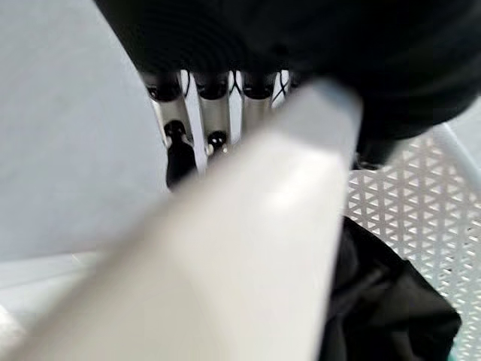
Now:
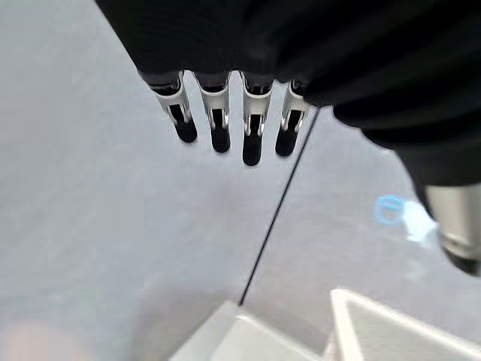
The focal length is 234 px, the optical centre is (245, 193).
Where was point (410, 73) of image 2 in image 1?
on the gripper
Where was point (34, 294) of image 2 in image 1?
out of view
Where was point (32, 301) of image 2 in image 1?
out of view
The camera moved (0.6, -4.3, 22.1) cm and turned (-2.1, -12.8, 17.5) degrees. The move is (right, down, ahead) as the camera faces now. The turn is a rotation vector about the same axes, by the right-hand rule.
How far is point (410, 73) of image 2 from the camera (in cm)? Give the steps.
In image 1: it moves with the camera, so can't triangulate
Estimated depth ≈ 6.2 cm
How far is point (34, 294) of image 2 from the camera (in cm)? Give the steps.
In image 1: out of view, so can't triangulate
Estimated depth ≈ 59.0 cm
